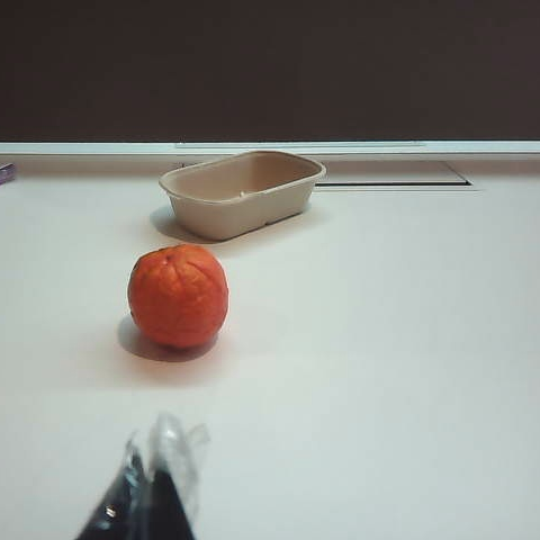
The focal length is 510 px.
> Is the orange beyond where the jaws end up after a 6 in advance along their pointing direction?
Yes.
